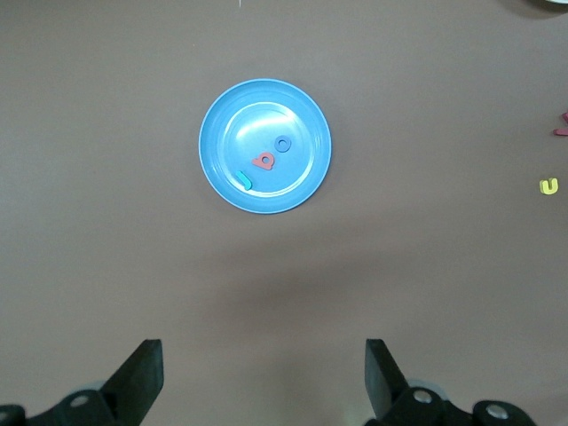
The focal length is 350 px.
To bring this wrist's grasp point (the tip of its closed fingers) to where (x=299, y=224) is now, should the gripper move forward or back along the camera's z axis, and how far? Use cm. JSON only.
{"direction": "forward", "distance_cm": 38.9}

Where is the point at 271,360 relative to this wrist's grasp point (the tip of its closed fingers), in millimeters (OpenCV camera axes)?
(-17, 187, 429)

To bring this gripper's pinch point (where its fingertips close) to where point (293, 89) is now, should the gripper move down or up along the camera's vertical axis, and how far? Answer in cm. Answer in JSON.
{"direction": "up", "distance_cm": 24.7}

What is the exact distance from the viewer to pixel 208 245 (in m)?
0.559

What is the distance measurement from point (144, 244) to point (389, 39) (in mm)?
495

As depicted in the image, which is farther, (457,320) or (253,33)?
(457,320)

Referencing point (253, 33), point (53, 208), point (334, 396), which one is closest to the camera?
point (253, 33)

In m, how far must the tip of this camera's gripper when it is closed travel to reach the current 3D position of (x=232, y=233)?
0.400

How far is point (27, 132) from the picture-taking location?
1.733 ft

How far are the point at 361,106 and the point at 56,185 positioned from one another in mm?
496

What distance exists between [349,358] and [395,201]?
0.916 feet

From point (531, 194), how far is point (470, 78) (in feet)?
0.685

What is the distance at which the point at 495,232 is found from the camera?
21.84 inches

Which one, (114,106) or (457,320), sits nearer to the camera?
(114,106)

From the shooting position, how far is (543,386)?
23.62 inches

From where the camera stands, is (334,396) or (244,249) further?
(334,396)

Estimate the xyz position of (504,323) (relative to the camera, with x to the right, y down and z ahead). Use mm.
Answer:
(371, 182, 581)

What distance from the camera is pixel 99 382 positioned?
0.592 metres

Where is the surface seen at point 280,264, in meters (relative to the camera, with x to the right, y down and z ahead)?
(-0.011, 0.079, 0.564)

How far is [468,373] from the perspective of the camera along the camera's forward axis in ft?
1.954

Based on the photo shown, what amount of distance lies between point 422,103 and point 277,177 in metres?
0.250

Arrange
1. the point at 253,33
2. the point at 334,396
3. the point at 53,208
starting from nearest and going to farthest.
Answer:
the point at 253,33 → the point at 53,208 → the point at 334,396

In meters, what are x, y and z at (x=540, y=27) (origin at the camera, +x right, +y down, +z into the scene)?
(0.371, -0.277, 0.502)

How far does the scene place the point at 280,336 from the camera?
586 millimetres

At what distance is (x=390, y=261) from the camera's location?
56.3 cm

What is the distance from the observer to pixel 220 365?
595 millimetres

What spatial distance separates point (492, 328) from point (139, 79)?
700mm
